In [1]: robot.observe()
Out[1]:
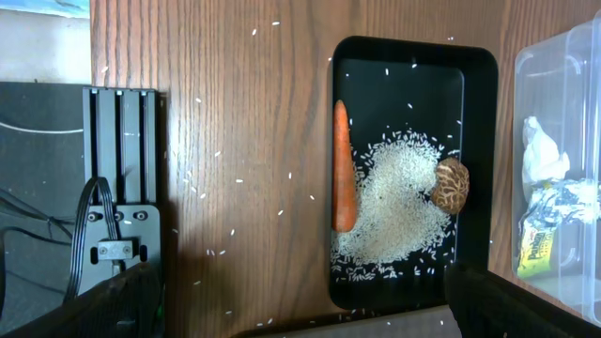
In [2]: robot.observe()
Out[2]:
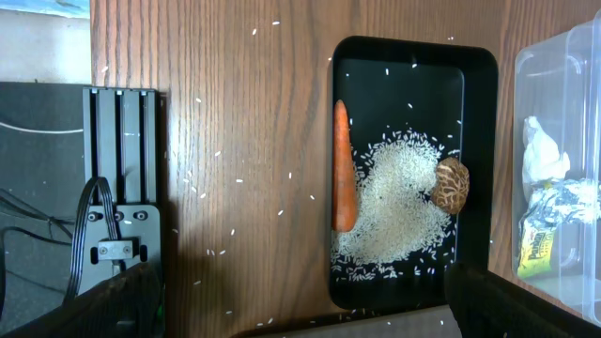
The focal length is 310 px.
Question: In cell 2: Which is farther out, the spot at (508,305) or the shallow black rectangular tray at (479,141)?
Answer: The shallow black rectangular tray at (479,141).

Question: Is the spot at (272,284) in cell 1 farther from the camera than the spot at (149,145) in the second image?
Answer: Yep.

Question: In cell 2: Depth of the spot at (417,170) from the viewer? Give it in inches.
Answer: 13.8 inches.

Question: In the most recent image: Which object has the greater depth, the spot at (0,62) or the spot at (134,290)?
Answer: The spot at (0,62).

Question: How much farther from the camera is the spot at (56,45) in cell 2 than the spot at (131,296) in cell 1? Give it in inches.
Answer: 7.8 inches.

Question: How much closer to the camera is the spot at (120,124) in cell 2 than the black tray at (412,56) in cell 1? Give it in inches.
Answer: 2.3 inches.

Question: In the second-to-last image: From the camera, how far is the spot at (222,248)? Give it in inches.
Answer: 12.4 inches.

